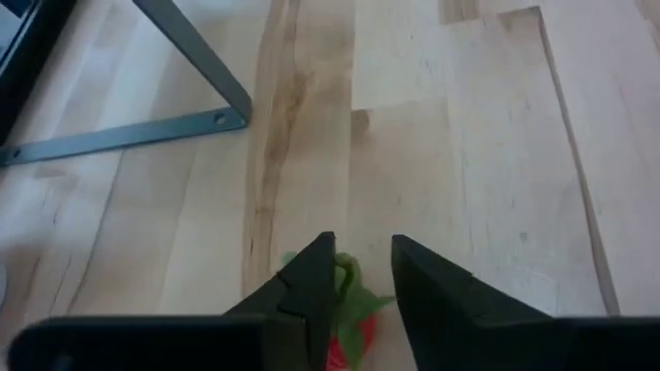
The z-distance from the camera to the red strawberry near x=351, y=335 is eleven centimetres.
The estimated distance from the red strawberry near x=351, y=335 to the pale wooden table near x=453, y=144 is eight centimetres.
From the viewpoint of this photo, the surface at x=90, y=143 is twenty-one centimetres away.
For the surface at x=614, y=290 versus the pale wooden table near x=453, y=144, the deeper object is the pale wooden table near x=453, y=144.
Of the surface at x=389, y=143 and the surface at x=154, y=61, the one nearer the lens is the surface at x=389, y=143.
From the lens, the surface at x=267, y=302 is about six centimetres away.
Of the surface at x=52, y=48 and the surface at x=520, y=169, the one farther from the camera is the surface at x=52, y=48.
